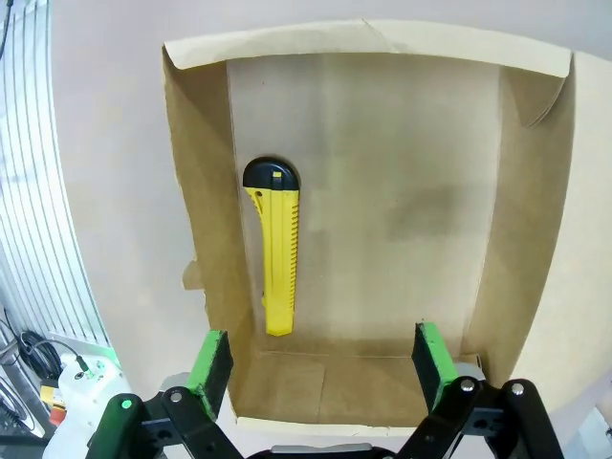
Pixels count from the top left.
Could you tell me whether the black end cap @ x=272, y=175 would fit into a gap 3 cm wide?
yes
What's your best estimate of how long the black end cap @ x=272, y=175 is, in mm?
around 35 mm
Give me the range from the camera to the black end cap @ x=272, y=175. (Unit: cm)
around 21.8 cm
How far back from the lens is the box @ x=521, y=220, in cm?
around 17.5 cm
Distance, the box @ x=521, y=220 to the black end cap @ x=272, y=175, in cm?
around 15.6 cm
